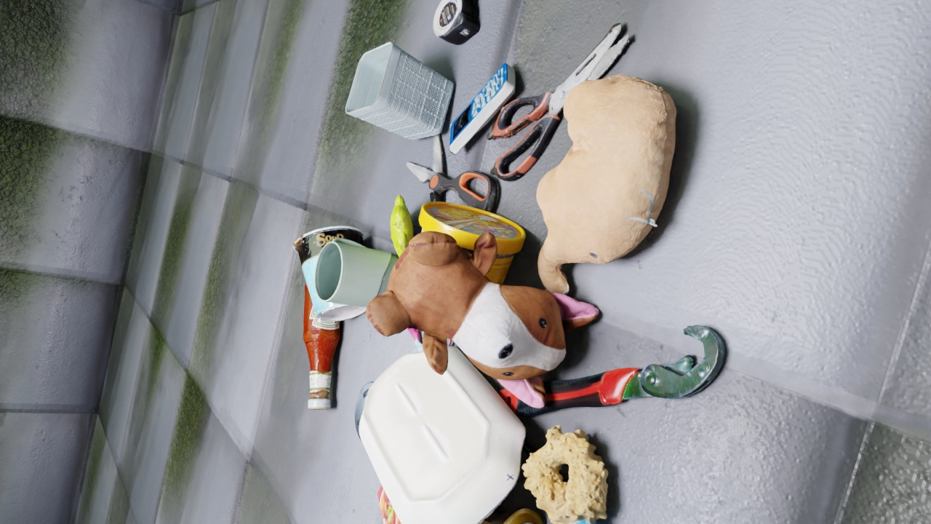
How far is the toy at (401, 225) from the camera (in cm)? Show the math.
Edge pixels: (397, 195), (402, 253)
Actual size across the view ≈ 7.9 cm
Size in pixels = √((402 - 397)² + (253 - 195)²) = 58 px
Focal length ≈ 670 px
Distance from the camera = focal length × actual size / size in pixels = 670 × 7.9 / 58 = 91.3 cm
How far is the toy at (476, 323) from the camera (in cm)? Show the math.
Edge pixels: (398, 257), (557, 366)
Actual size across the view ≈ 18.6 cm
Size in pixels = √((557 - 398)² + (366 - 257)²) = 193 px
Distance from the camera = focal length × actual size / size in pixels = 670 × 18.6 / 193 = 64.6 cm
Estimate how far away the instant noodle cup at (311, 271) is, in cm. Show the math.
Edge pixels: (330, 226), (330, 325)
Actual size across the view ≈ 14.8 cm
Size in pixels = 325 - 226 = 99 px
Distance from the camera = focal length × actual size / size in pixels = 670 × 14.8 / 99 = 100.2 cm
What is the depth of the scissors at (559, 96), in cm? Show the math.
Edge pixels: (618, 23), (497, 177)
Actual size across the view ≈ 21.8 cm
Size in pixels = √((618 - 497)² + (177 - 23)²) = 196 px
Distance from the camera = focal length × actual size / size in pixels = 670 × 21.8 / 196 = 74.5 cm
